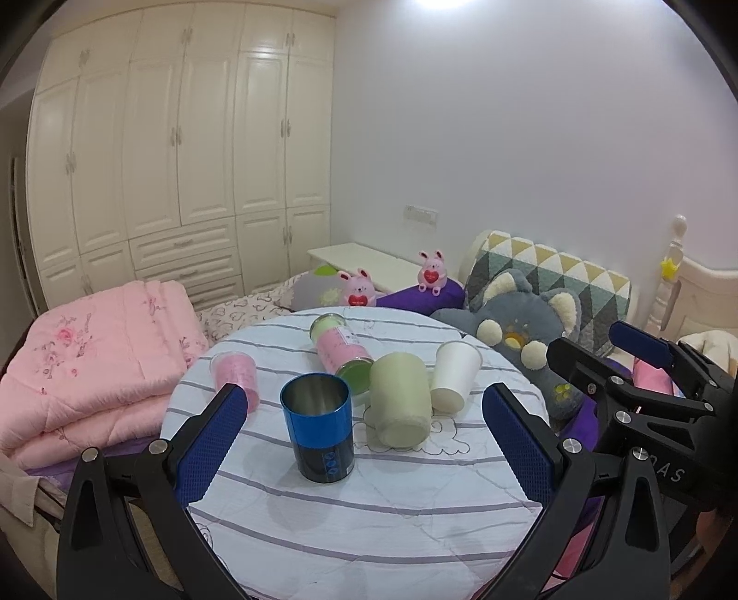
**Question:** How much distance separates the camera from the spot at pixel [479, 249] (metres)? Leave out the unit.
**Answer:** 1.109

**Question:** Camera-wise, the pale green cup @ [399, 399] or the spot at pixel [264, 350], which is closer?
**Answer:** pale green cup @ [399, 399]

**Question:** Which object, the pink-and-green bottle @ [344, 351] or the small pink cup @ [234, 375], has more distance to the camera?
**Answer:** pink-and-green bottle

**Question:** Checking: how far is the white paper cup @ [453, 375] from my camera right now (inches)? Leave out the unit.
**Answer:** 13.9

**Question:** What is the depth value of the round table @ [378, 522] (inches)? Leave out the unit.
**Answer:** 8.6

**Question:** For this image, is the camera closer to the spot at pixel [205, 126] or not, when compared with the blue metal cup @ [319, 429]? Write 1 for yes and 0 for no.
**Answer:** 0

